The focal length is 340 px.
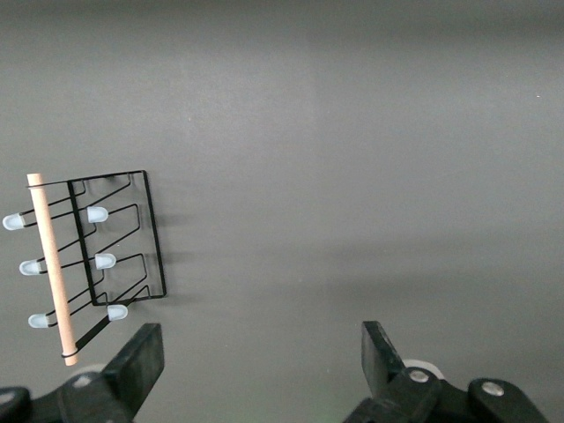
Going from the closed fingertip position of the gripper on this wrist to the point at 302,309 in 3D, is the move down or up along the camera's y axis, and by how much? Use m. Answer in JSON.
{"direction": "down", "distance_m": 0.108}

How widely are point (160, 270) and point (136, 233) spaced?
78mm

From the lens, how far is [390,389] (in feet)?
0.329

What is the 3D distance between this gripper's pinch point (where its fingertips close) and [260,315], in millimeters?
469

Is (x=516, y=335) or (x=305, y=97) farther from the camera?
(x=516, y=335)

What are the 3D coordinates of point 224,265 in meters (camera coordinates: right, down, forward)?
(-0.106, 0.089, 0.602)

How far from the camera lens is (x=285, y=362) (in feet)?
2.067

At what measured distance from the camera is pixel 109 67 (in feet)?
1.813

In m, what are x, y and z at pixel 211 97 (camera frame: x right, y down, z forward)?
(-0.121, -0.194, 0.560)

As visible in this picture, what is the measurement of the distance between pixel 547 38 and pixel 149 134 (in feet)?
2.189

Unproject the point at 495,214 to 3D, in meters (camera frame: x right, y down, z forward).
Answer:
(0.368, -0.001, 0.591)

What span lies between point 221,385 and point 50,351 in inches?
12.70

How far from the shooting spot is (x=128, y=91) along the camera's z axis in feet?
1.831

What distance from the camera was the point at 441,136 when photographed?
1.874 ft

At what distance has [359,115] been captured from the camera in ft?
1.854

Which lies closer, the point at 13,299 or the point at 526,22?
the point at 526,22

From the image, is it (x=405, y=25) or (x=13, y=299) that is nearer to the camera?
(x=405, y=25)

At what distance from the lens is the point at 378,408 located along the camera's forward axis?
0.084 m

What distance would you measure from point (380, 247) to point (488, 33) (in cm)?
38.9

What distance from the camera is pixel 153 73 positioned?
1.818ft

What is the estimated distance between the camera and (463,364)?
2.067ft

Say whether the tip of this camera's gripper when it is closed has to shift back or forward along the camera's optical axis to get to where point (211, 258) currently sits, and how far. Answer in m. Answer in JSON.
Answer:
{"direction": "forward", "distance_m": 0.436}

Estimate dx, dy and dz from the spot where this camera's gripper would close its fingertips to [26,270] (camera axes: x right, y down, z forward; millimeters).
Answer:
(-331, 12, 284)

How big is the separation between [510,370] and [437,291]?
0.214 meters

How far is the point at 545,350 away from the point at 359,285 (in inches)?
14.57
